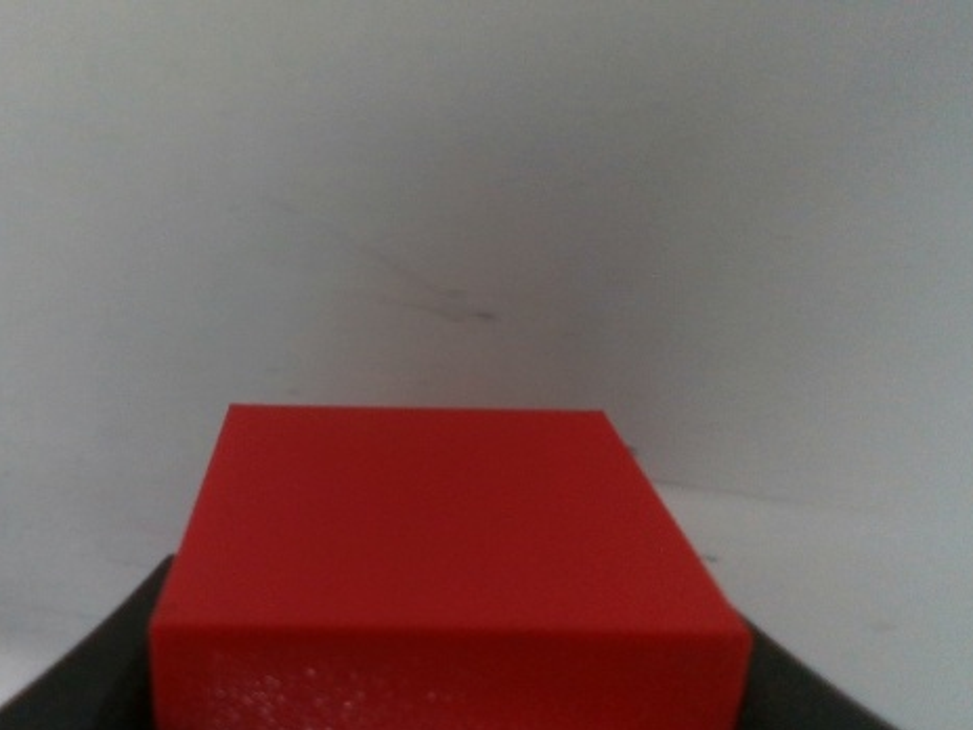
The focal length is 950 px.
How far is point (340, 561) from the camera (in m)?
0.09
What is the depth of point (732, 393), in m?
0.16
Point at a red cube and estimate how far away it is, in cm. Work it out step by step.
Position in the image: (443, 596)
Edges: (168, 581), (709, 581)
Span in pixels = 709 − 168 = 541 px
Physical span ≈ 5.3 cm
Depth = focal length × physical span / span in pixels = 950 × 5.3 / 541 = 9.3 cm
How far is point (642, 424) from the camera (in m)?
0.16
